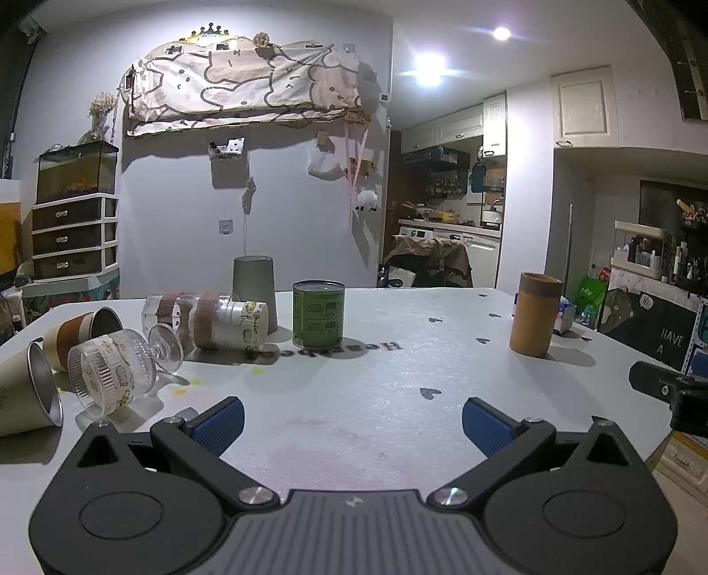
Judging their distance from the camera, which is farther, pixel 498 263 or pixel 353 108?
pixel 498 263

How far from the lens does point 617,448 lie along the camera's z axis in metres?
0.07

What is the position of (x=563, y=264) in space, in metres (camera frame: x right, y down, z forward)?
(1.333, -0.370, 1.760)

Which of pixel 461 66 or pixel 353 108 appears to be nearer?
pixel 353 108

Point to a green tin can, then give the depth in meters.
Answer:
(318, 314), 0.439 meters

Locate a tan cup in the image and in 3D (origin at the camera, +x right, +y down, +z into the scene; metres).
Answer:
(534, 321), at (0.276, -0.002, 0.450)

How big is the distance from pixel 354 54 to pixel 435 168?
2.37m

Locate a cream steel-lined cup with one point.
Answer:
[27,394]

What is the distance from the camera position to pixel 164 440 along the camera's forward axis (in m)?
0.08

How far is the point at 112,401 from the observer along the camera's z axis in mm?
238

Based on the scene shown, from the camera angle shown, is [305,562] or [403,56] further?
[403,56]

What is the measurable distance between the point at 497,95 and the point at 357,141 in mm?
1494

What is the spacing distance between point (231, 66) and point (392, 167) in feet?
8.95

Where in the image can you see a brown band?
[206, 321]

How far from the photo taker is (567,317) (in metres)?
0.56

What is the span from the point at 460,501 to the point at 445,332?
20.11 inches

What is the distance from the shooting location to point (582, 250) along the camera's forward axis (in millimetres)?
1790

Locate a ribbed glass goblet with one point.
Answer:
(113, 374)

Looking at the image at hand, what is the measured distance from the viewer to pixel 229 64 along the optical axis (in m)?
0.96

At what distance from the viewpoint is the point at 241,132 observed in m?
1.10

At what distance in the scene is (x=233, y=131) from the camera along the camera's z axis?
1.09 metres

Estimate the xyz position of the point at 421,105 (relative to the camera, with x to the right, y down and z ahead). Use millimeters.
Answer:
(590, -1863, 2339)

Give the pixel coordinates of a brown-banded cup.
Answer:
(82, 331)
